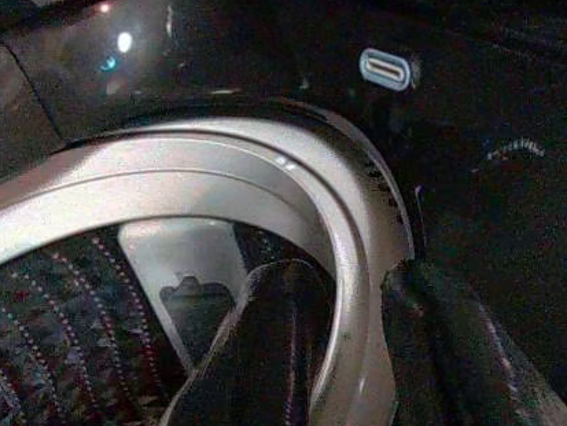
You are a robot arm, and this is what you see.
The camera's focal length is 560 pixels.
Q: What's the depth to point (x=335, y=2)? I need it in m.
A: 0.299
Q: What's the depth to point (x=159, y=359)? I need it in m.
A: 0.637
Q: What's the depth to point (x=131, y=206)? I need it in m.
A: 0.478
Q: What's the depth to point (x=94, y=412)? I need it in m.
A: 0.617
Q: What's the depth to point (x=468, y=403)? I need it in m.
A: 0.062
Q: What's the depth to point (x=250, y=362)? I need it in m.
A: 0.072
